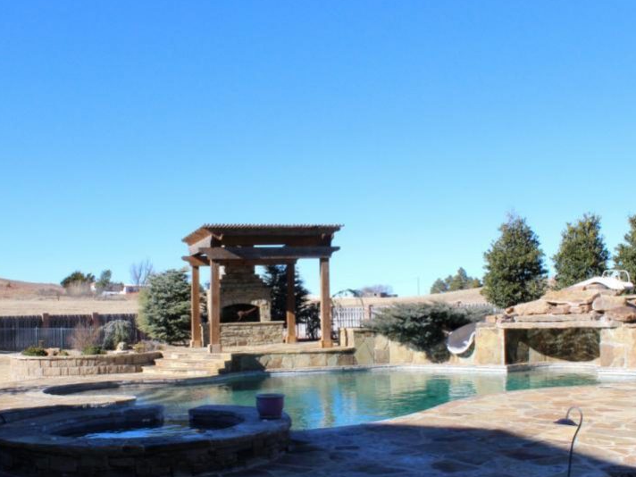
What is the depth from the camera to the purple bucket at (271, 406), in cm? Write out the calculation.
Opposite edges: (255, 405), (284, 405)
True size across the view ≈ 29.9 cm
Size in the image = 284 - 255 = 29 px
Focal length ≈ 660 px
Depth = focal length × true size / size in the image = 660 × 29.9 / 29 = 680.5 cm
